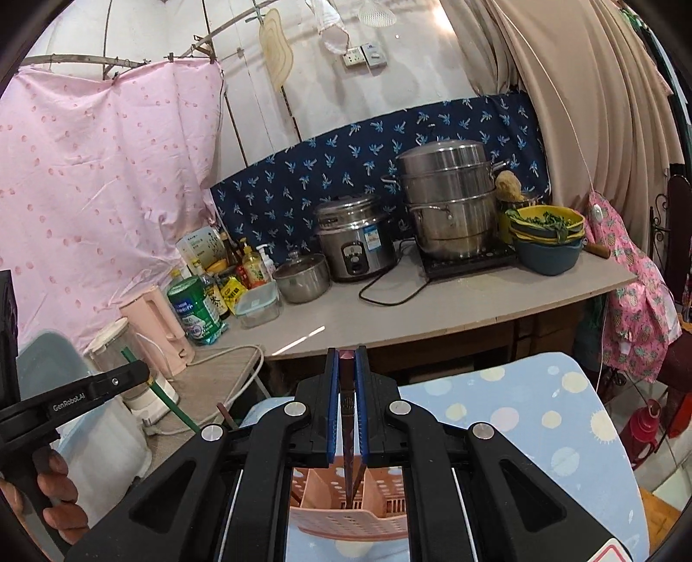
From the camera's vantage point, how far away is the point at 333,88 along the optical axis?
0.913 metres

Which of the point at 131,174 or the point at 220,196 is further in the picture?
the point at 220,196

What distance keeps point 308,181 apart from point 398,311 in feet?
2.196

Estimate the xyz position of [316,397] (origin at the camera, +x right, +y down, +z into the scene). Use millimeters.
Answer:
(-10, 34, 81)

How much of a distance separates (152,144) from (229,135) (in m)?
0.426

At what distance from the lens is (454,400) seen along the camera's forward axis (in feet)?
1.330

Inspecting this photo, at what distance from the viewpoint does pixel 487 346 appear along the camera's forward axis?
68.5 cm

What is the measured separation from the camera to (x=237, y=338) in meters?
0.771

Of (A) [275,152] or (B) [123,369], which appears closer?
(B) [123,369]

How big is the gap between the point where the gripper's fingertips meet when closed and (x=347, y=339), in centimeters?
49.4

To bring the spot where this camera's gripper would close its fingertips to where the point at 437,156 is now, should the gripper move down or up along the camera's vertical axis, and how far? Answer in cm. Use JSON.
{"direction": "up", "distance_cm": 37.2}

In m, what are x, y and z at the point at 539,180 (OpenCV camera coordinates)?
(0.718, -0.411, 0.755)

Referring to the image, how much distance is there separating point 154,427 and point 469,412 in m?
0.620

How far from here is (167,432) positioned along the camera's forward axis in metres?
0.403

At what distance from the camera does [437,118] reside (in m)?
0.826

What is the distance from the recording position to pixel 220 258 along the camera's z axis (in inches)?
43.52

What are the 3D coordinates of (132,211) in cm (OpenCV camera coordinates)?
(-72.6, -26.6, 65.8)

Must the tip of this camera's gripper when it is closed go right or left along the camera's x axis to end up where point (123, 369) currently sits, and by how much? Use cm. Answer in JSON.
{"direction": "left", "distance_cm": 17.0}

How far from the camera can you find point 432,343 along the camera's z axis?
27.05 inches

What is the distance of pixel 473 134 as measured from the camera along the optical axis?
83.4 centimetres

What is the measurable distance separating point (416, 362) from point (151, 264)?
91.5 cm

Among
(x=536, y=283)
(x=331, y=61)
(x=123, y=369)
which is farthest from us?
(x=331, y=61)

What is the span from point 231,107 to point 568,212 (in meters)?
1.425

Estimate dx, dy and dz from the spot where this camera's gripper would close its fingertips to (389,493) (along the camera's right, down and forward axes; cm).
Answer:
(5.2, 22.1, 13.7)

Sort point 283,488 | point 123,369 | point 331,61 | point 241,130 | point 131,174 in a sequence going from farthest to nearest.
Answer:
1. point 241,130
2. point 331,61
3. point 131,174
4. point 123,369
5. point 283,488

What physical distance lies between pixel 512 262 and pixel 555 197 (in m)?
0.416
